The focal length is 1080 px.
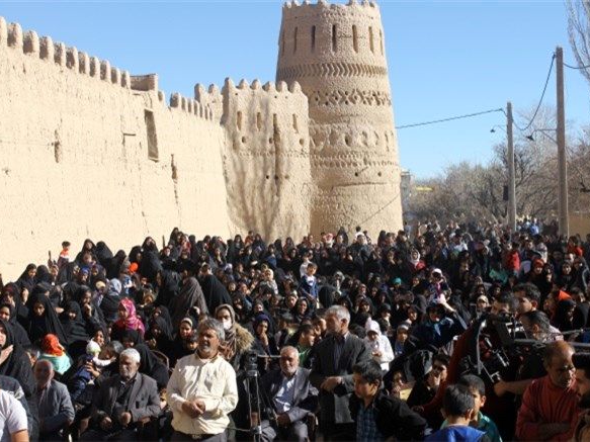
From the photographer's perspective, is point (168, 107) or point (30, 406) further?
point (168, 107)

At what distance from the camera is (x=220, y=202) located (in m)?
28.3

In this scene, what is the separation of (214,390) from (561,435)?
225 centimetres

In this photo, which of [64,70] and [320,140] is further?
[320,140]

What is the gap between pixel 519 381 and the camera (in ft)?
19.1

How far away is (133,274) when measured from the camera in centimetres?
1452

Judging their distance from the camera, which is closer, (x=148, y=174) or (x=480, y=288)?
(x=480, y=288)

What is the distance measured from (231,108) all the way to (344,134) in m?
4.13

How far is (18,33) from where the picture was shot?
16.4m

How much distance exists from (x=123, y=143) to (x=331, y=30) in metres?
11.9

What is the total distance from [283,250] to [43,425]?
41.1 feet

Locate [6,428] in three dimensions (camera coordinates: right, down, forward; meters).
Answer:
(-1.46, 1.05, 5.52)

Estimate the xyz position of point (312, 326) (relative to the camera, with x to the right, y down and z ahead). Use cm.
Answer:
(14, 83, 854)

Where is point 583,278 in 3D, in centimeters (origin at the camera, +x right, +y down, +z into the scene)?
(328, 66, 1221)

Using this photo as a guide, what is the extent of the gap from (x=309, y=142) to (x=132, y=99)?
10.6 m

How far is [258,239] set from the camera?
22146mm

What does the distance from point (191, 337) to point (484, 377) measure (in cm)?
274

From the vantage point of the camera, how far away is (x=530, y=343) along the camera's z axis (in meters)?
5.75

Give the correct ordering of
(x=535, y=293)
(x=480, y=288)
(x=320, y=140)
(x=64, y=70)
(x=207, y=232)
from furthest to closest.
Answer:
(x=320, y=140)
(x=207, y=232)
(x=64, y=70)
(x=480, y=288)
(x=535, y=293)

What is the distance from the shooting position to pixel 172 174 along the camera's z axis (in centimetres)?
2441

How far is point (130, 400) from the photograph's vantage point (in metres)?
7.47

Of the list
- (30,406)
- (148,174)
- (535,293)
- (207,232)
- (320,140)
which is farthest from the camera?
(320,140)

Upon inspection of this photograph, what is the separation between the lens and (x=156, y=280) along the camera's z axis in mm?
15020
